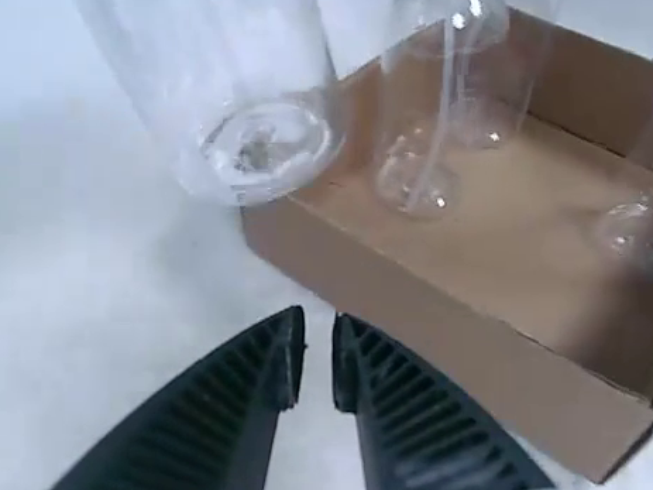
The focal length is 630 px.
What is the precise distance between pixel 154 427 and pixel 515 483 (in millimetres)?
52

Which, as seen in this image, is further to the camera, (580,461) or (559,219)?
(559,219)

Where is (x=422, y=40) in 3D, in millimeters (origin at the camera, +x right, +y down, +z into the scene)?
(36, -77, 238)

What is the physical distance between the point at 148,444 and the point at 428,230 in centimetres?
22.4

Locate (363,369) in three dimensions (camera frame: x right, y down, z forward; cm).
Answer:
(0.7, 2.3, 11.8)

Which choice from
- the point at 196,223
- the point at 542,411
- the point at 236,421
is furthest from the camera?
the point at 196,223

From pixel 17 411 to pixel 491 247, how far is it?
0.206 metres

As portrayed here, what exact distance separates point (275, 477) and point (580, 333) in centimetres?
13.9

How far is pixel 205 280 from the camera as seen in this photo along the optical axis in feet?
0.911

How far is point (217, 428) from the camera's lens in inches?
3.90

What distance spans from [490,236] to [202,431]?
0.226 meters

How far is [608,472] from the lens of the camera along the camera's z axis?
0.672 feet

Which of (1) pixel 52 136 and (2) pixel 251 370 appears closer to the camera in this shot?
(2) pixel 251 370

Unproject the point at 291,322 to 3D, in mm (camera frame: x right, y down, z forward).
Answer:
(-7, 16, 131)

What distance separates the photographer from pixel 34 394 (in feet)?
0.784

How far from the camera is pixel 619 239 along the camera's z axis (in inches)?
11.64

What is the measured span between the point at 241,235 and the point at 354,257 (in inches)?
3.20

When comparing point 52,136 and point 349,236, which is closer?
point 349,236

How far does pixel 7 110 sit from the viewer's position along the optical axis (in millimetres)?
351

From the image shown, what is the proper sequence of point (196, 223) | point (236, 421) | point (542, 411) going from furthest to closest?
point (196, 223)
point (542, 411)
point (236, 421)

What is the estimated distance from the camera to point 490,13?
0.236m

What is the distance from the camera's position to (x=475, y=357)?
21.7 cm

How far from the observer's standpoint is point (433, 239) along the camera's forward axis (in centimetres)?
29.8
